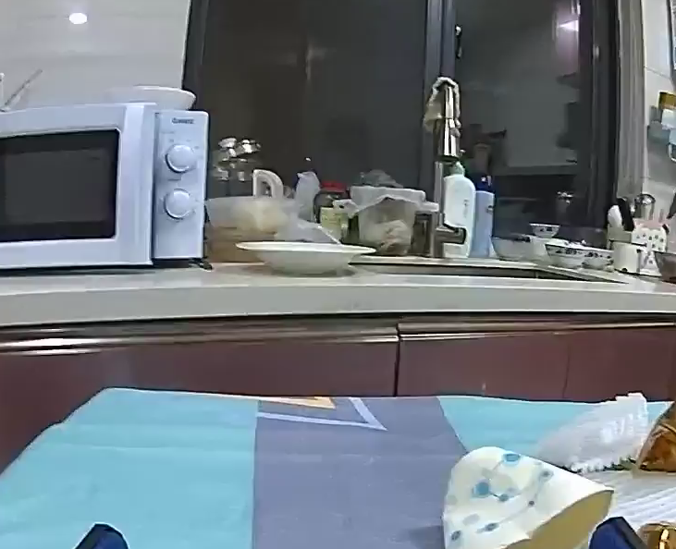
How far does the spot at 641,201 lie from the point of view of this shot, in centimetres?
175.4 cm.

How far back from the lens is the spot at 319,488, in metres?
0.368 m.

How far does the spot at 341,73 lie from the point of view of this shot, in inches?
58.9 in.

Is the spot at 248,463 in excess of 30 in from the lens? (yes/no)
No.

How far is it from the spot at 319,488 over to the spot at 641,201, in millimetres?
1782 mm.

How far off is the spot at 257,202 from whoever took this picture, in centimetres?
105.1 cm.

